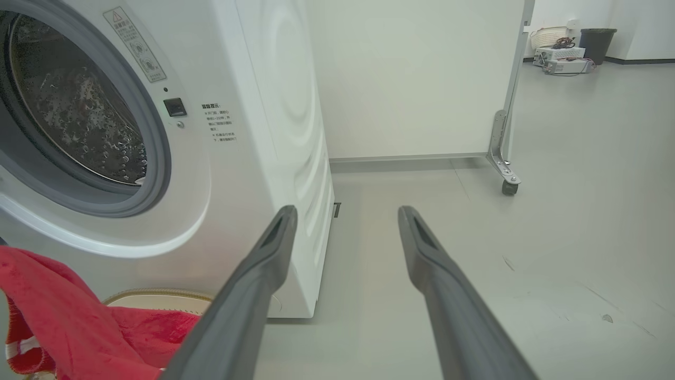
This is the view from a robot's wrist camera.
Of point 376,144 and point 263,293, which has the smaller depth? It's point 263,293.
Check whether the distance from the camera to point 286,44 is below 18 centimetres. No.
Between point 394,35 and point 79,169, which is at greater depth? Point 394,35 is further away.
Would you say point 112,297 sits under 30 centimetres away from the camera? No.
